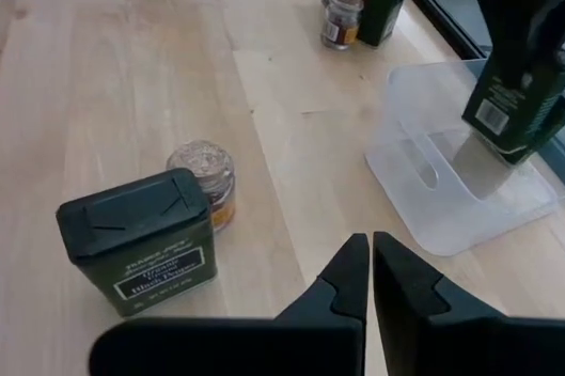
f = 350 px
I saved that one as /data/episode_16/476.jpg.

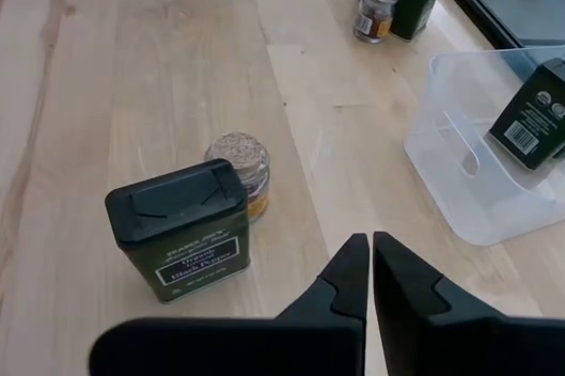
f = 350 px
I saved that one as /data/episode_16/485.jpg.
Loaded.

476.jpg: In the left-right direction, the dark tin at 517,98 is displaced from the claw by 5 inches to the right.
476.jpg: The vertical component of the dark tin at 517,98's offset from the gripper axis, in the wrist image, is 1 inch up.
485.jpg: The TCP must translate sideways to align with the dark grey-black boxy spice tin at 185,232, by 3 inches to the left.
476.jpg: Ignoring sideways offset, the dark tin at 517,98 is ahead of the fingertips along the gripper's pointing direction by 7 inches.
